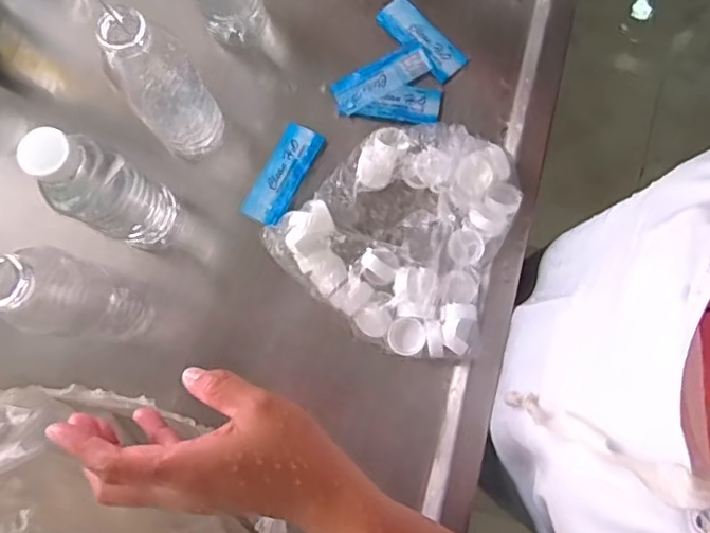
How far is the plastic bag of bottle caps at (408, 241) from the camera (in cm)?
51.3
